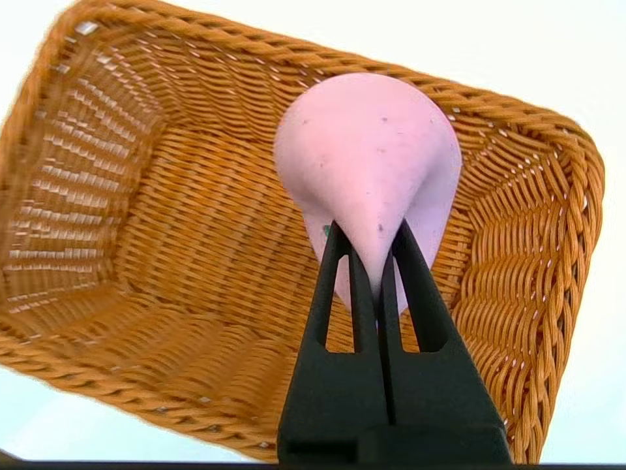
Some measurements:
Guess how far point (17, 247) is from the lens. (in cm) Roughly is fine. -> 24 cm
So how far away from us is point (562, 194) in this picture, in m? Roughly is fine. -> 0.21 m
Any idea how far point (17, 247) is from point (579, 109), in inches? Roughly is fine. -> 15 in
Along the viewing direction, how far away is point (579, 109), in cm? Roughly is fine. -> 31 cm
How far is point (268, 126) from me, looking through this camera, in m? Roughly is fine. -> 0.30 m
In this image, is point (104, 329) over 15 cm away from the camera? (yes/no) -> yes
